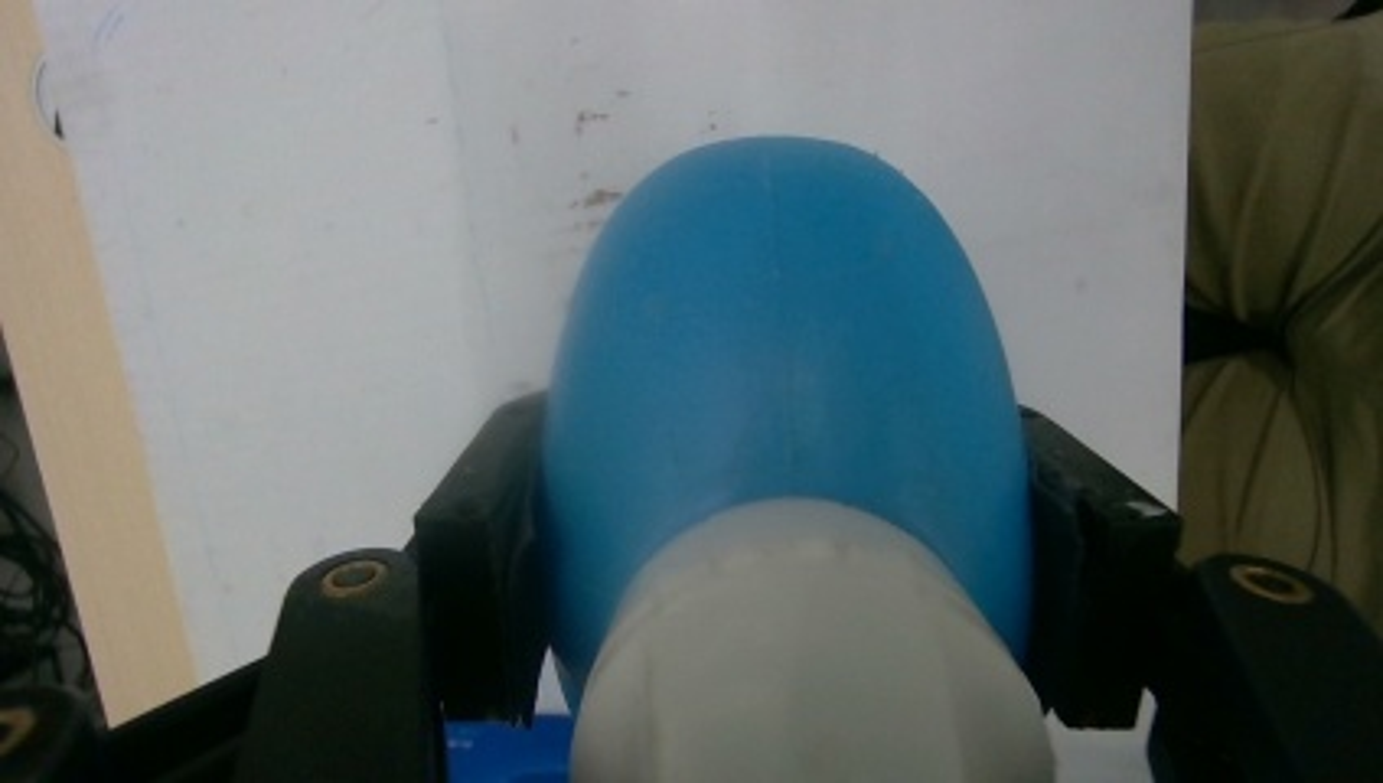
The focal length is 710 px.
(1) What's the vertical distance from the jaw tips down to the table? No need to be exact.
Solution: 21 cm.
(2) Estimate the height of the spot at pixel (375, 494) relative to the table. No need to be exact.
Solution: 0 cm.
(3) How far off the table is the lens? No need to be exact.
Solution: 32 cm.
